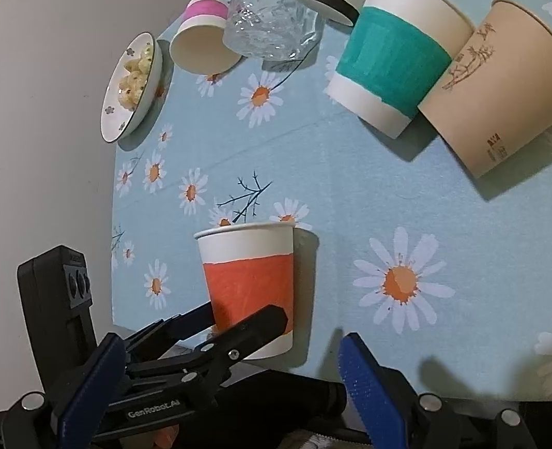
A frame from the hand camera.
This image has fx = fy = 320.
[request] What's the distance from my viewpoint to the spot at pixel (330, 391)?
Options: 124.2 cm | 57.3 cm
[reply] 57.3 cm
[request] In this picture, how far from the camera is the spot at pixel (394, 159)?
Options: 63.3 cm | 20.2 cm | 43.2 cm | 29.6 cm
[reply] 20.2 cm
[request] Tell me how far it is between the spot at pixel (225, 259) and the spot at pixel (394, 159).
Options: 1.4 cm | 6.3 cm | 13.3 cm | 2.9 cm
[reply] 13.3 cm
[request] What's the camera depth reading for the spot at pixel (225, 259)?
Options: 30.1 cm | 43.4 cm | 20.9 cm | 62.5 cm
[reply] 20.9 cm
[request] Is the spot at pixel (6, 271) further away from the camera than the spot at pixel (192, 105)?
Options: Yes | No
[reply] Yes
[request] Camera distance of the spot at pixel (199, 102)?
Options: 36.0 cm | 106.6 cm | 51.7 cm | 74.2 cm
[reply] 36.0 cm
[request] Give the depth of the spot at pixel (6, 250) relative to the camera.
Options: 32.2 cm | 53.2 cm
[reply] 53.2 cm
